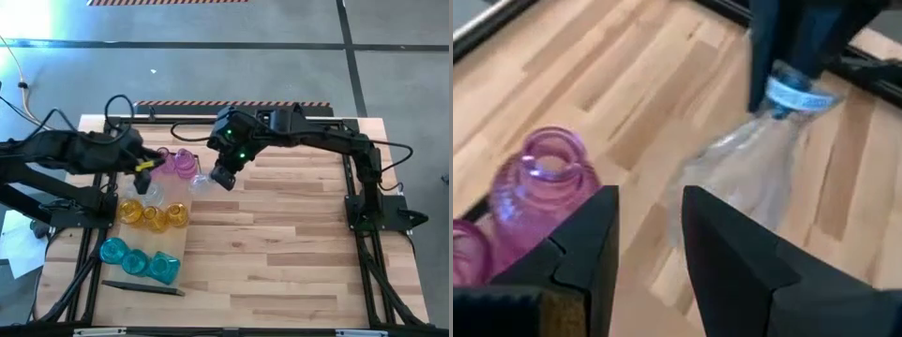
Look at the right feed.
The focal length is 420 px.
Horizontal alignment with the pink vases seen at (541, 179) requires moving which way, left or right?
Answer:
left
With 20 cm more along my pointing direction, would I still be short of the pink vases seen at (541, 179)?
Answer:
no
